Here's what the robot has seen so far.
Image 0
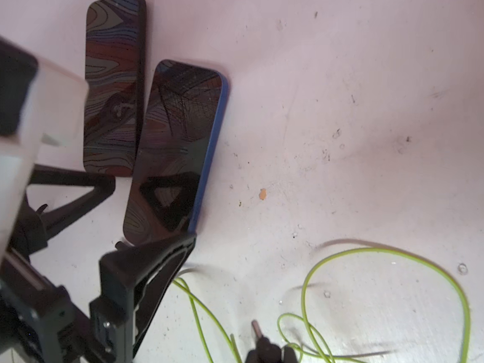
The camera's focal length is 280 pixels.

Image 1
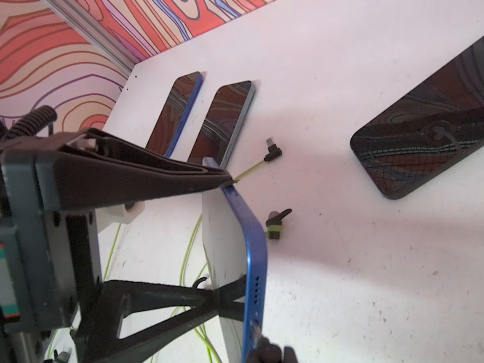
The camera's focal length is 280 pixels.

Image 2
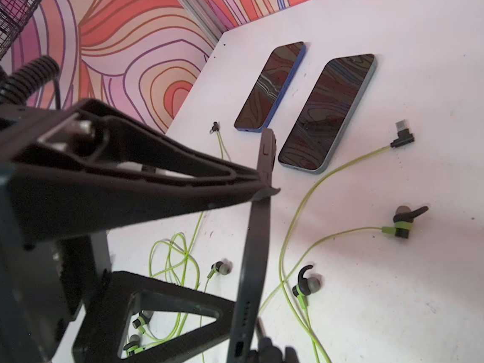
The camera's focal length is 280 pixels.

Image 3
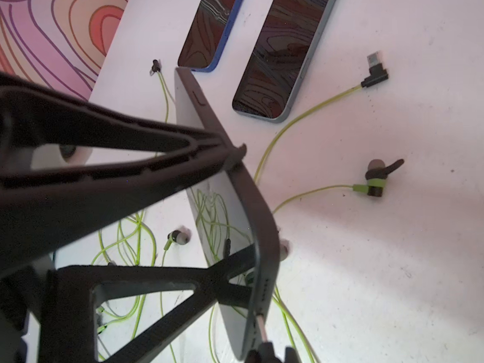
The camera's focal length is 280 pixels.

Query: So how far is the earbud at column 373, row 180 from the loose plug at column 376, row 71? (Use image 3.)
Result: 8.5 centimetres
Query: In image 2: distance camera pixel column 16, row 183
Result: 7.9 centimetres
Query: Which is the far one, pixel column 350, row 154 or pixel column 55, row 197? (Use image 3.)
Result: Pixel column 350, row 154
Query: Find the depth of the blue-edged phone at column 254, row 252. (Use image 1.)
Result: 10.9 centimetres
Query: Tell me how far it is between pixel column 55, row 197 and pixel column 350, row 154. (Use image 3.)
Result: 19.6 centimetres
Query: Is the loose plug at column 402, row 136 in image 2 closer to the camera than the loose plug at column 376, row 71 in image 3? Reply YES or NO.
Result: NO
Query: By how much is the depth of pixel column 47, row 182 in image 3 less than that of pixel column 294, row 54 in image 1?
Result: 29.8 centimetres
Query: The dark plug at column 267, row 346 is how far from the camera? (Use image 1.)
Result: 8.8 centimetres
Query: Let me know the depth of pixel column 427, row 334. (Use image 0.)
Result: 14.7 centimetres
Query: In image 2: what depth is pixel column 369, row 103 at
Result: 30.4 centimetres
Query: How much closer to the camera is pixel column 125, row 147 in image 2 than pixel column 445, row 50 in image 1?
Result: 11.0 centimetres
